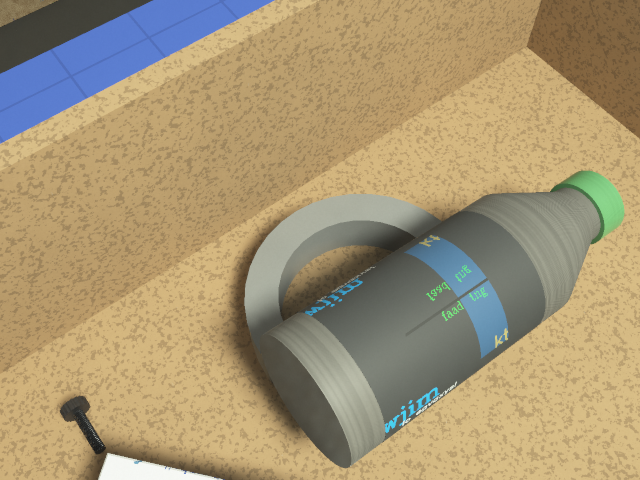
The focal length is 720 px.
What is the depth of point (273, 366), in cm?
27.0
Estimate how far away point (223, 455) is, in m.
0.310
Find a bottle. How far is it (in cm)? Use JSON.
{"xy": [434, 312], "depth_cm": 25.2}
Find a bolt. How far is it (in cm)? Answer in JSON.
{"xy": [78, 415], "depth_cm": 31.1}
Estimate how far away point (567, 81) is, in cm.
41.3
